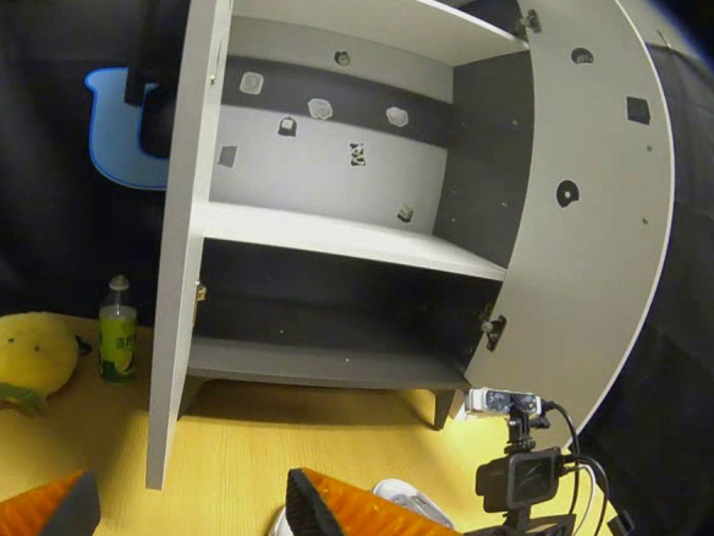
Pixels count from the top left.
What's the depth to the spot at column 9, row 413?
A) 34.5 cm B) 68.0 cm
A)
Find the depth of the spot at column 207, row 10.
A) 16.0 cm B) 10.2 cm
A)
Which object lies further away from the lens, the spot at column 506, row 195 or the spot at column 171, row 288?
A) the spot at column 171, row 288 B) the spot at column 506, row 195
B)
Please estimate how far the spot at column 338, row 20 lies from the spot at column 9, row 413.
A) 94.3 cm B) 54.8 cm
A)
what is distance of the spot at column 342, row 346 to the camera
A) 110.2 cm B) 62.2 cm
B)
Determine the additional camera distance of the spot at column 338, row 20 over the spot at column 272, row 481.
A) 5.5 cm B) 9.9 cm C) 17.9 cm D) 3.0 cm
C)
The spot at column 171, row 288 is how far from the spot at column 342, row 346?
A) 29.8 cm B) 67.9 cm C) 45.0 cm D) 19.8 cm
C)
